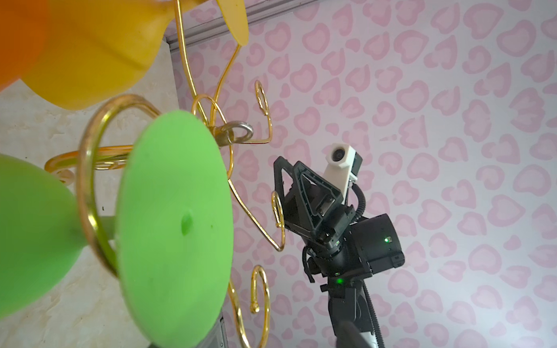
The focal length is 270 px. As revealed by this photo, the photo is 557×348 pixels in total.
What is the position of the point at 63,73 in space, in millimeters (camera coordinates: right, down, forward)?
(-159, -69, 187)

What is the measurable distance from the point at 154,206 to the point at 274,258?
29.45 inches

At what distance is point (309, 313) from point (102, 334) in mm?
545

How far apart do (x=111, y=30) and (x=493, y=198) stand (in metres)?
0.828

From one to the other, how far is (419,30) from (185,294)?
0.801 m

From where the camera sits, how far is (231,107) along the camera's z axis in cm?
79.2

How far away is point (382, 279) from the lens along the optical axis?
739mm

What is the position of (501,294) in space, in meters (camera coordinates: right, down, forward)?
(0.544, 0.279, 0.691)

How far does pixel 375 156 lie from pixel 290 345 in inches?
22.47

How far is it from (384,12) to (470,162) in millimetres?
407

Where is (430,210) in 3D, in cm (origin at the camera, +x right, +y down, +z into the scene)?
(38.6, 8.9, 71.4)

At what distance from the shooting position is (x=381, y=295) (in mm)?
739

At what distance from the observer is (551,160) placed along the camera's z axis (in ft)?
2.189

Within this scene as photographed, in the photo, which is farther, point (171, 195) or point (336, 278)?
point (336, 278)

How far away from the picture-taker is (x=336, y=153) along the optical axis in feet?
1.313

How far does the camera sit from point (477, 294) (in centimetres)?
69.9

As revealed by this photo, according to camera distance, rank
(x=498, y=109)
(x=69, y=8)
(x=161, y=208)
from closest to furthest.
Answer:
(x=161, y=208) < (x=69, y=8) < (x=498, y=109)

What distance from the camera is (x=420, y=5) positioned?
2.264 feet

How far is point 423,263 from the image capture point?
72.0cm

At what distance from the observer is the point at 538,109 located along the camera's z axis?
666 millimetres

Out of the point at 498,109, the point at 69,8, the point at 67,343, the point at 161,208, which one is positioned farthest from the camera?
the point at 498,109

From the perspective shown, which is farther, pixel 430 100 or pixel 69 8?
pixel 430 100

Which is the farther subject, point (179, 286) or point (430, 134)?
point (430, 134)
